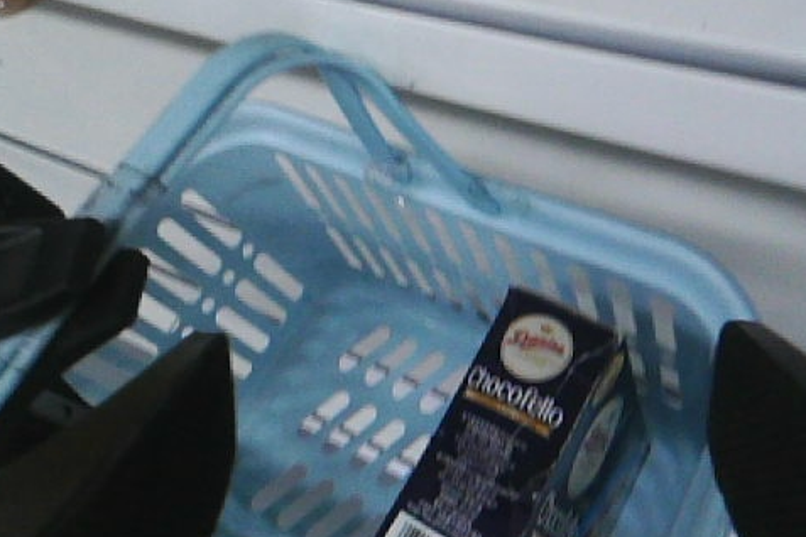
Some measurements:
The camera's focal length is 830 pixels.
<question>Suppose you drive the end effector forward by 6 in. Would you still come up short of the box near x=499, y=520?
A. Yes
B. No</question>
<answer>B</answer>
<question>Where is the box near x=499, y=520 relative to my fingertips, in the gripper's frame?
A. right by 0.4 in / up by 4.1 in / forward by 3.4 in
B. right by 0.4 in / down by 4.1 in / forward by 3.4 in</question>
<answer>B</answer>
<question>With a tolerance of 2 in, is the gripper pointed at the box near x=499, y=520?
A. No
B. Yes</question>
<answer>A</answer>
